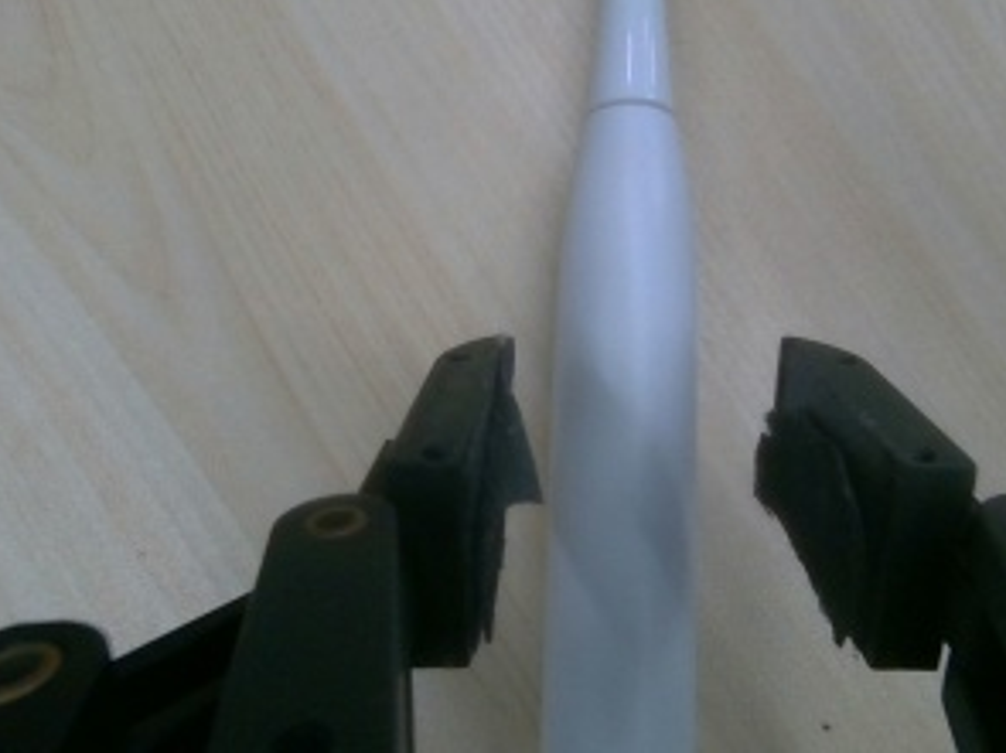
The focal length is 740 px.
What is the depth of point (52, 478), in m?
0.135
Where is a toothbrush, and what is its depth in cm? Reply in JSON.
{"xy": [618, 710], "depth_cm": 11.6}
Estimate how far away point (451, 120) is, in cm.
14.6
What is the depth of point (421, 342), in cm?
14.2
